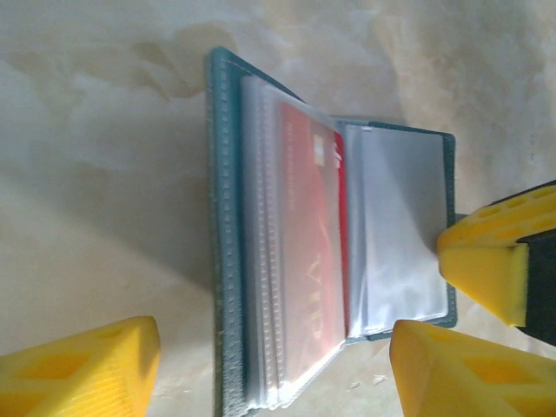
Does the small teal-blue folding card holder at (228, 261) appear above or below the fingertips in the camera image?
Above.
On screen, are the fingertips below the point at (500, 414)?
No.
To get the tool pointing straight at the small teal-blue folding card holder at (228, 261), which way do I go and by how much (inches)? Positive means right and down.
(-0.5, -0.9)
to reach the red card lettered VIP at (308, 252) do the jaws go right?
Yes.
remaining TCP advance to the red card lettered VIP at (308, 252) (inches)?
1.0
